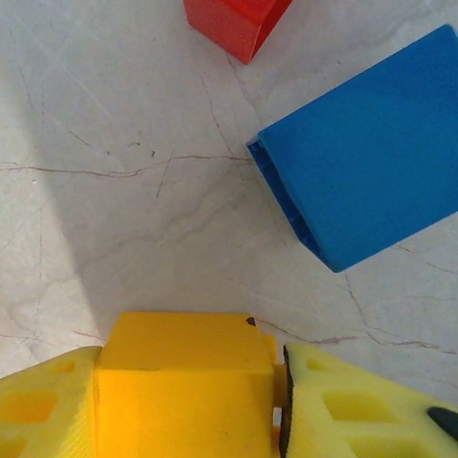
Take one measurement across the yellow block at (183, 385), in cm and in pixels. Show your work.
Physical size: about 3.3 cm
Edge pixels: (96, 385), (273, 385)
Size in the image = 273 - 96 = 177 px
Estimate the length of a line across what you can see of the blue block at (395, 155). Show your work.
Physical size: about 3.1 cm
Edge pixels: (353, 79), (434, 223)
Size in the image = sqrt((434 - 353)^2 + (223 - 79)^2) = 165 px
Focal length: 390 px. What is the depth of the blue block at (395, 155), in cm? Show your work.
Depth = focal length * physical size / size in the image = 390 * 3.1 / 165 = 7.3 cm
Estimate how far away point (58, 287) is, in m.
0.115
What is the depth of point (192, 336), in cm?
9.7
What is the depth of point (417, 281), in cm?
10.6
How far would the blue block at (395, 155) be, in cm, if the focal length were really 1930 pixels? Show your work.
Depth = focal length * physical size / size in the image = 1930 * 3.1 / 165 = 36.3 cm
